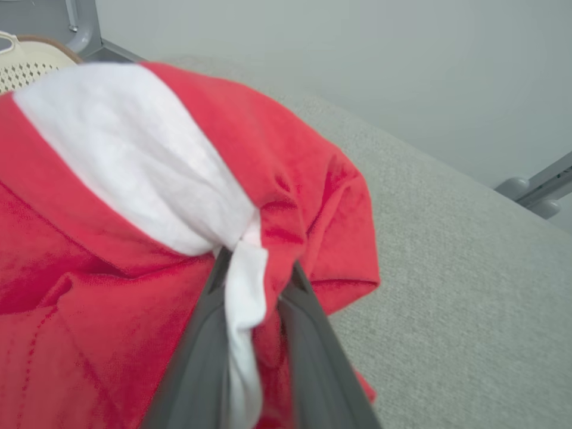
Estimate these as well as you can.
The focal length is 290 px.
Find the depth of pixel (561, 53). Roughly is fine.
0.45 m
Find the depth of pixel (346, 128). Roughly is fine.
0.30 m
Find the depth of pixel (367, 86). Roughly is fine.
0.57 m
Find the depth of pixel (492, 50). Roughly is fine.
0.47 m
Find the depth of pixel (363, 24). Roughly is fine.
0.50 m
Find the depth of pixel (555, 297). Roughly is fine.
0.24 m
